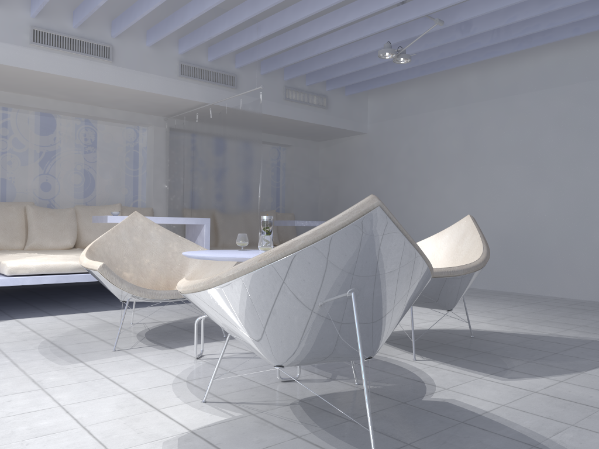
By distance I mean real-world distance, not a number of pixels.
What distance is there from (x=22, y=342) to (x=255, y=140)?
273cm

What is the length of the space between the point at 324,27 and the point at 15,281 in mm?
3293

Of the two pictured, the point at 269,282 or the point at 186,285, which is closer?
the point at 269,282

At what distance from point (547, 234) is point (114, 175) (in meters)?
4.88

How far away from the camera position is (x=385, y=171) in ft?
23.0

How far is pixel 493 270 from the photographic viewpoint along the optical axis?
5777 mm

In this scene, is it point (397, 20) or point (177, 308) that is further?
point (397, 20)

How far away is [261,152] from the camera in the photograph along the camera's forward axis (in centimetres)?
484

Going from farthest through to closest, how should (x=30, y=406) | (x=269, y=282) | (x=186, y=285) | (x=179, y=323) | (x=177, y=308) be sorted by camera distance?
(x=177, y=308) → (x=179, y=323) → (x=30, y=406) → (x=186, y=285) → (x=269, y=282)

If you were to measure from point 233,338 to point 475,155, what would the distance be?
4.05 m

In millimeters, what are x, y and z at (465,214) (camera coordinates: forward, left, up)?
(6058, -1943, 120)

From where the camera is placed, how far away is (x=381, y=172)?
7059 millimetres

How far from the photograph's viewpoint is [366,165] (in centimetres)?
726

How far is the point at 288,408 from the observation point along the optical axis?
6.21ft

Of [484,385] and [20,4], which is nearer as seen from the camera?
[484,385]

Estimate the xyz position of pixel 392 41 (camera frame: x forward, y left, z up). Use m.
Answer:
(5.01, -0.90, 1.76)

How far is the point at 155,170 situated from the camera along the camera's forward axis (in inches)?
248

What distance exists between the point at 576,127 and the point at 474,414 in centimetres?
423

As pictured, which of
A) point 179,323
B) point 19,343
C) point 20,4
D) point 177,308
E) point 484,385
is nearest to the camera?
point 484,385

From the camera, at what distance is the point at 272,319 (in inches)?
62.0

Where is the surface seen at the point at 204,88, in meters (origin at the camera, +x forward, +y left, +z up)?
(5.59, 1.02, 1.47)

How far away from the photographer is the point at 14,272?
3.51m

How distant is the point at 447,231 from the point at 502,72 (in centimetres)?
328
